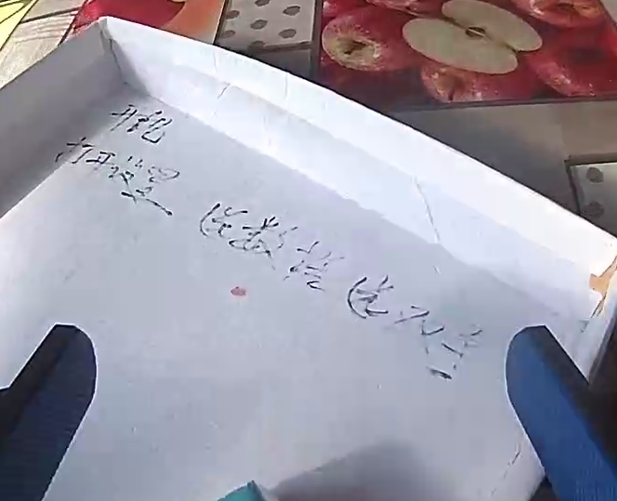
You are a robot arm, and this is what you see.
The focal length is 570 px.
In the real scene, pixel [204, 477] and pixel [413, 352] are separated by 8 cm, point to point.
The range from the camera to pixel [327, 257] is 20 cm.
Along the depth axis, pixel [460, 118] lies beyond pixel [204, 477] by 7 cm.
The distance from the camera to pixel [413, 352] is 18 cm.
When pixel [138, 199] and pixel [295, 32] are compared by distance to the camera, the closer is pixel [138, 199].
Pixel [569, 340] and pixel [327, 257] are 9 cm apart.
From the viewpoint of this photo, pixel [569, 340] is 17 cm away.
